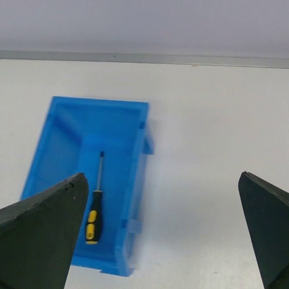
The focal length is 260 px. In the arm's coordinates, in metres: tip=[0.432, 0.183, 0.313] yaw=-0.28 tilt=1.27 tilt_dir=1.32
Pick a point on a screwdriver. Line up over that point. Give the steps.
Screwdriver: at (92, 215)
Spot straight below the gripper: (181, 224)
Error right in the picture ≈ -0.139 m
Error up in the picture ≈ 0.012 m
Picture right, in the arm's axes = (cos(yaw), sin(yaw)) = (cos(-0.28), sin(-0.28)) = (0.961, -0.276)
Picture up, in the arm's axes = (-sin(yaw), cos(yaw)) = (0.276, 0.961)
Move = error right × picture right + error up × picture up = -0.139 × (0.961, -0.276) + 0.012 × (0.276, 0.961) = (-0.130, 0.050) m
Target = tip + move = (0.432, 0.183) + (-0.130, 0.050) = (0.302, 0.233) m
Length of the move = √((-0.130)² + 0.050²) = 0.139 m
Lined up to begin with (within 0.02 m)? 0.139 ≥ 0.02, so no
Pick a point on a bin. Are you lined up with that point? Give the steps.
Bin: at (135, 174)
Spot straight below the gripper: (181, 224)
Error right in the picture ≈ -0.055 m
Error up in the picture ≈ 0.053 m
Picture right, in the arm's axes = (cos(yaw), sin(yaw)) = (cos(-0.28), sin(-0.28)) = (0.961, -0.276)
Picture up, in the arm's axes = (-sin(yaw), cos(yaw)) = (0.276, 0.961)
Move = error right × picture right + error up × picture up = -0.055 × (0.961, -0.276) + 0.053 × (0.276, 0.961) = (-0.038, 0.066) m
Target = tip + move = (0.432, 0.183) + (-0.038, 0.066) = (0.394, 0.249) m
Length of the move = √((-0.038)² + 0.066²) = 0.076 m
Lined up (within 0.02 m)? 0.076 ≥ 0.02, so no
